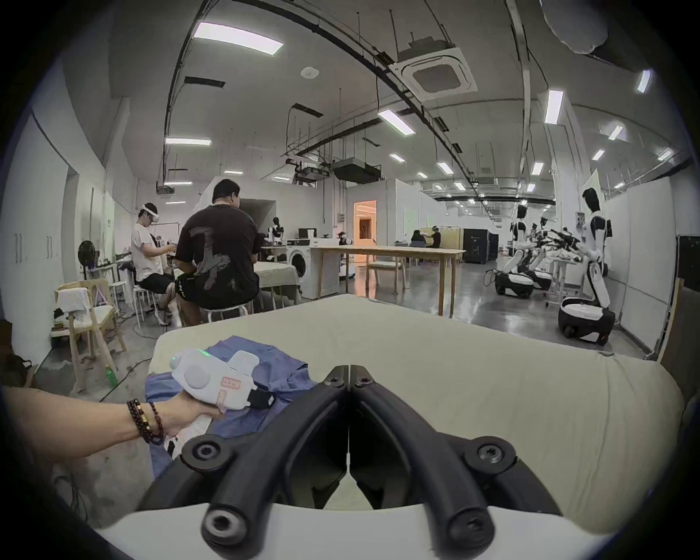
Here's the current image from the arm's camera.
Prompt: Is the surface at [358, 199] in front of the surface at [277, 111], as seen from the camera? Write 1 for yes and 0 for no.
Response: 0

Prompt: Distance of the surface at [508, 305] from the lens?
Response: 2.47 m

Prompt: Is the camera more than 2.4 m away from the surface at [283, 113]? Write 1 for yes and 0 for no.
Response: 1

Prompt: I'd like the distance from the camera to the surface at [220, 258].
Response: 1.01 m

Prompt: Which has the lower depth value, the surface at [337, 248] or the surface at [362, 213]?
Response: the surface at [337, 248]

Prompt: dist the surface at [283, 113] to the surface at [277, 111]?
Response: 0.25 m

